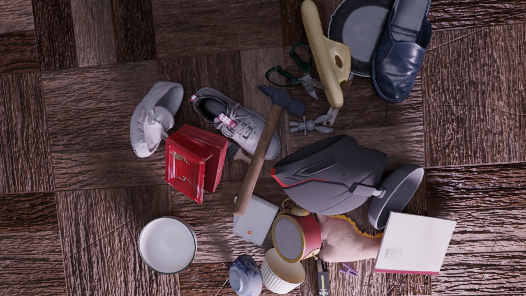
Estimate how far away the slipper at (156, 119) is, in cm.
90.0
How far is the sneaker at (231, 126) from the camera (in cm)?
92.3
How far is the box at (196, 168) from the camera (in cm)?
93.4
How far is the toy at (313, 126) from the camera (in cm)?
94.4
